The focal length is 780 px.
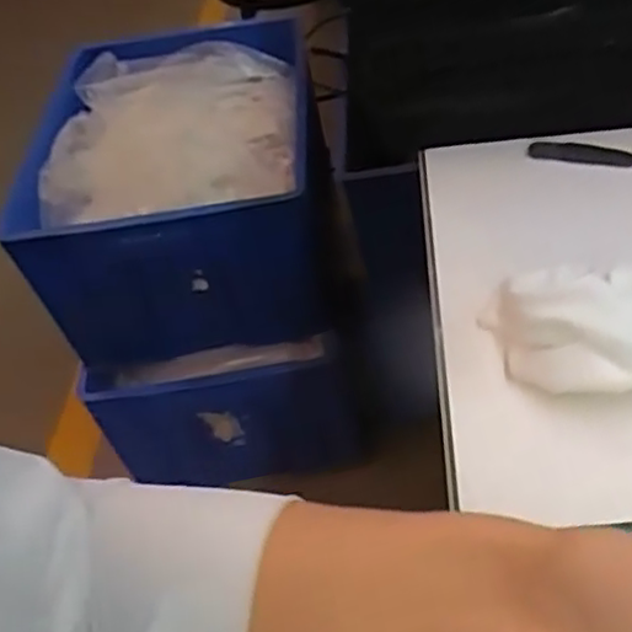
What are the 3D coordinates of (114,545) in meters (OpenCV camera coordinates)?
(-0.080, 0.092, 0.330)

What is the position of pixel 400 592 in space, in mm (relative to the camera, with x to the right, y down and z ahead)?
(29, 94, 269)

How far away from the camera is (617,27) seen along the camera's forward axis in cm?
44.0

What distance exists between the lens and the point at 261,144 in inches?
45.46

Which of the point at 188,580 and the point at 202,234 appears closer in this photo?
the point at 188,580

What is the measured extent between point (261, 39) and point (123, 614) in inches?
43.26

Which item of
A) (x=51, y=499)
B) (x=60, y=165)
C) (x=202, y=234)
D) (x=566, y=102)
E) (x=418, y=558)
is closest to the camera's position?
(x=418, y=558)

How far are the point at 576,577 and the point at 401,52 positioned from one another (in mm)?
336

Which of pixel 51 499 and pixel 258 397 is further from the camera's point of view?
pixel 258 397

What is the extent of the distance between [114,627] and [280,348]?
0.868 m

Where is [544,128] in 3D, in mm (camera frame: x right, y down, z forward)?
(153, -126, 502)

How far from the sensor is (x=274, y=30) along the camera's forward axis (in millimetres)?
1249

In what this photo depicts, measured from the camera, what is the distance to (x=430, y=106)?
19.20 inches

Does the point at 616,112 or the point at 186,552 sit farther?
the point at 616,112

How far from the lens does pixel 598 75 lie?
46.1 centimetres

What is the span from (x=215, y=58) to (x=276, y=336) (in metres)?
0.486

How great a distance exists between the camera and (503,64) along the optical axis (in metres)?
0.465

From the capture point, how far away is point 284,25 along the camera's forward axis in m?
1.253

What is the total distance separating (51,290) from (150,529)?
83.6 cm

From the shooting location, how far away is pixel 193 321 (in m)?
1.157

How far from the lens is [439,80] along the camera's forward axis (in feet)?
1.558

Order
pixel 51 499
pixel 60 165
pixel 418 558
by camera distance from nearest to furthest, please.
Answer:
pixel 418 558 → pixel 51 499 → pixel 60 165

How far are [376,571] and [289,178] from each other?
93.5 centimetres
